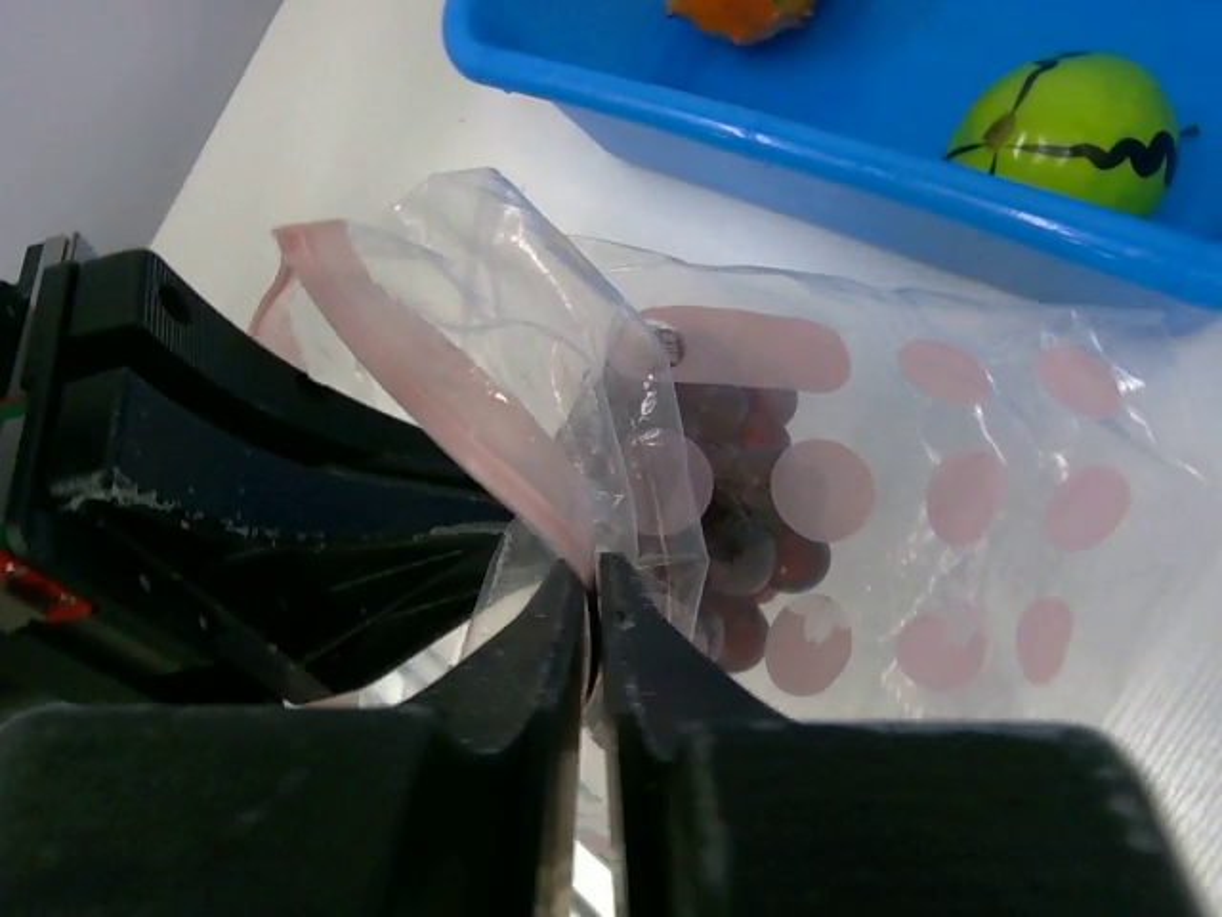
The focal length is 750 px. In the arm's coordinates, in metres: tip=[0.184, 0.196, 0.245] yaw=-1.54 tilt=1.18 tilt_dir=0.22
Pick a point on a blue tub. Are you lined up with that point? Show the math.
Blue tub: at (881, 85)
Going straight down, the gripper lands at: (592, 566)
Gap right in the picture: about 0.062 m
Gap up in the picture: about 0.278 m
Picture right, in the arm's axes = (cos(yaw), sin(yaw)) = (cos(-1.54), sin(-1.54)) = (0.031, -1.000)
Picture up, in the arm's axes = (-sin(yaw), cos(yaw)) = (1.000, 0.031)
Move = gap right * picture right + gap up * picture up = 0.062 * (0.031, -1.000) + 0.278 * (1.000, 0.031) = (0.280, -0.053) m
New position = tip + move = (0.184, 0.196) + (0.280, -0.053) = (0.464, 0.143) m
Length of the move = sqrt(0.280^2 + (-0.053)^2) = 0.285 m
Lined up (within 0.02 m)? 0.285 >= 0.02, so no
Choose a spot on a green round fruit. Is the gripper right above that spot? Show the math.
Green round fruit: at (1079, 125)
Going straight down, the gripper lands at: (592, 566)
Gap right in the picture: about 0.127 m
Gap up in the picture: about 0.170 m
Picture right, in the arm's axes = (cos(yaw), sin(yaw)) = (cos(-1.54), sin(-1.54)) = (0.031, -1.000)
Picture up, in the arm's axes = (-sin(yaw), cos(yaw)) = (1.000, 0.031)
Move = gap right * picture right + gap up * picture up = 0.127 * (0.031, -1.000) + 0.170 * (1.000, 0.031) = (0.174, -0.122) m
New position = tip + move = (0.184, 0.196) + (0.174, -0.122) = (0.358, 0.074) m
Length of the move = sqrt(0.174^2 + (-0.122)^2) = 0.213 m
Lined up (within 0.02 m)? 0.213 >= 0.02, so no
